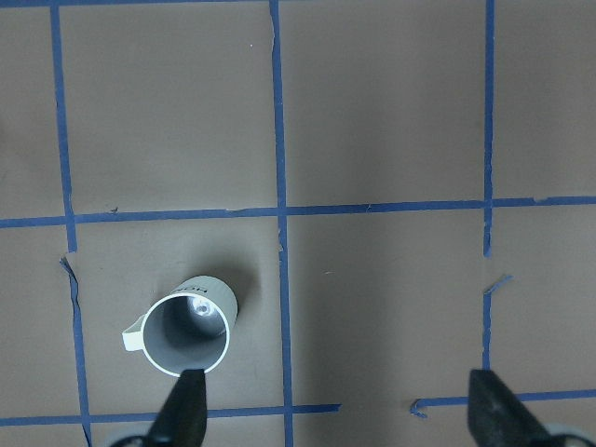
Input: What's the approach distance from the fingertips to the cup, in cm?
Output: 32.0
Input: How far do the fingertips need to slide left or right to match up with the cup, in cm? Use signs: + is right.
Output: -14.9
